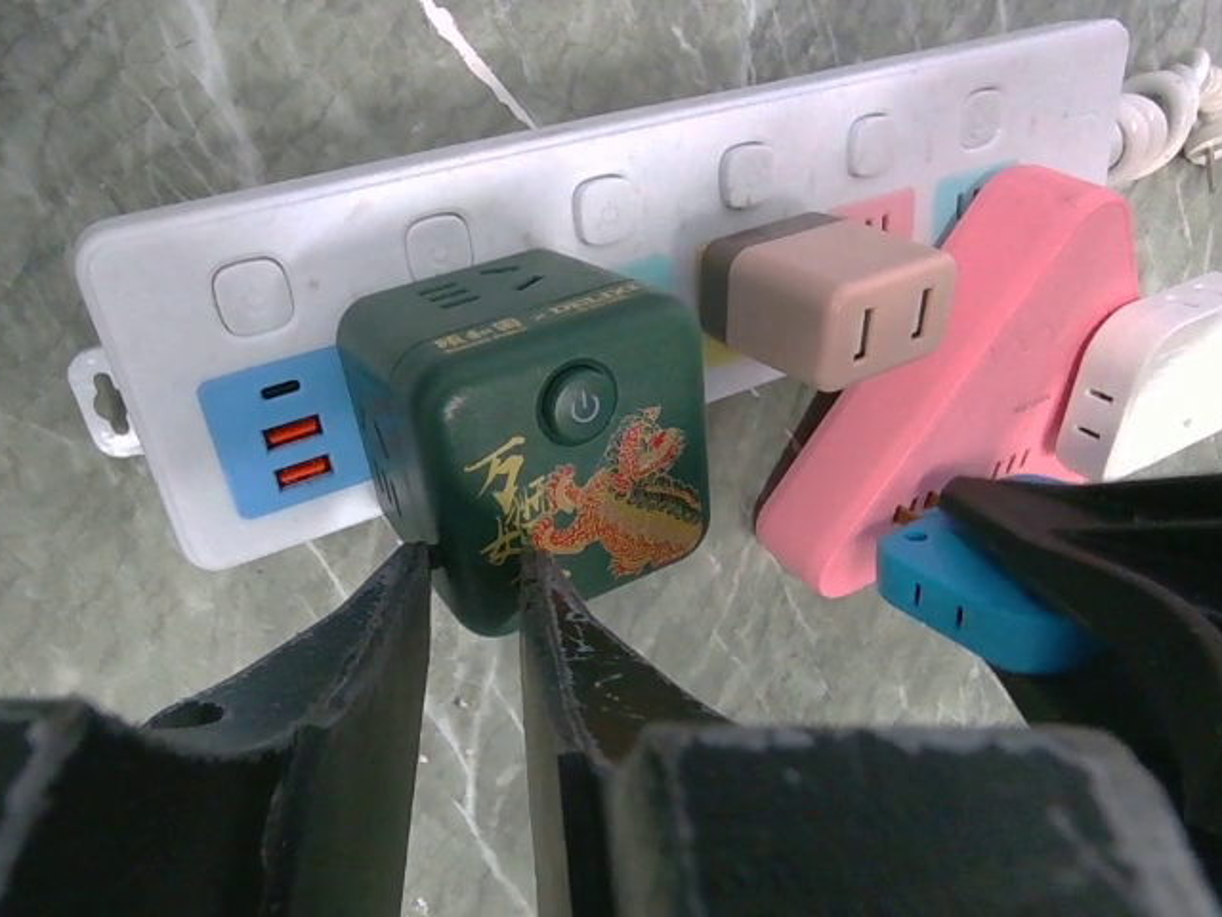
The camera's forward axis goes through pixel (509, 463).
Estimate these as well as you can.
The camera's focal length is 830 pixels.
Camera-frame coordinates of the plug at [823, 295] (x right, y down, z forward), in millimetres? -> 67, -36, 175
Suppose the camera sits at the origin with axes x right, y down, z forward. Where, in millimetres, is the white power strip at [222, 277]? -> -59, -38, 168
